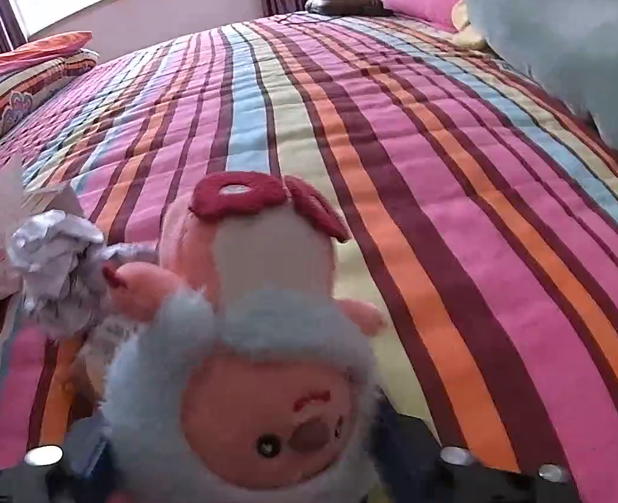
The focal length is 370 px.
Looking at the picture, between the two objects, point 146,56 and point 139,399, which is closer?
point 139,399

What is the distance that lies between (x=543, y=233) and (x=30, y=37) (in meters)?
3.036

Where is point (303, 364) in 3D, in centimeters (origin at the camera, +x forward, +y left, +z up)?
(7.6, 0.1, -2.4)

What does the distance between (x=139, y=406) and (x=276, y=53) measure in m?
0.599

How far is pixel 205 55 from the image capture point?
2.082 feet

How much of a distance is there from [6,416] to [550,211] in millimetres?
331

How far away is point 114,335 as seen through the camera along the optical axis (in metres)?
0.131

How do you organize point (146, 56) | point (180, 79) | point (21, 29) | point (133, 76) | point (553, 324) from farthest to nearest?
point (21, 29)
point (146, 56)
point (133, 76)
point (180, 79)
point (553, 324)

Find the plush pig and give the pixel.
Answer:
[251, 411]

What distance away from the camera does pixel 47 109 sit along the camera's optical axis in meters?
0.636

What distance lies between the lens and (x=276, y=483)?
72 mm

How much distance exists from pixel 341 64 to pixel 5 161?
1.731 ft

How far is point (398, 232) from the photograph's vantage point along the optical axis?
19.0 centimetres

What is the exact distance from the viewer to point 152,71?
24.48 inches

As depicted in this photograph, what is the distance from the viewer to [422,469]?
68mm

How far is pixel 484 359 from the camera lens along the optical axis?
13.1 cm

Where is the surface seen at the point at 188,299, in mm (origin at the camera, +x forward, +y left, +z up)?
(73, 25, -10)

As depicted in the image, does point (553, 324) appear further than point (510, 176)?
No
